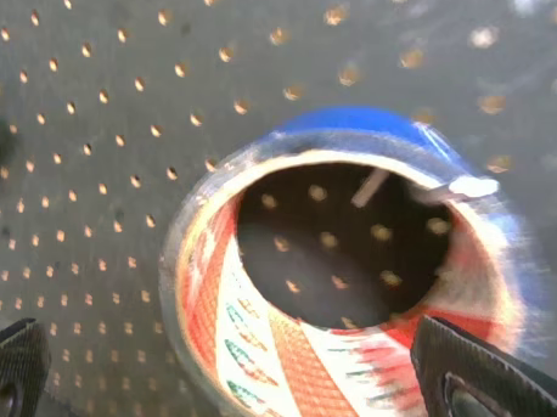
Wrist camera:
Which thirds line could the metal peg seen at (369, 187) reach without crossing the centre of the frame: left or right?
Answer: Right
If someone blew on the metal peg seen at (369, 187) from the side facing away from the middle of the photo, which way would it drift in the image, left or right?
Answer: Left
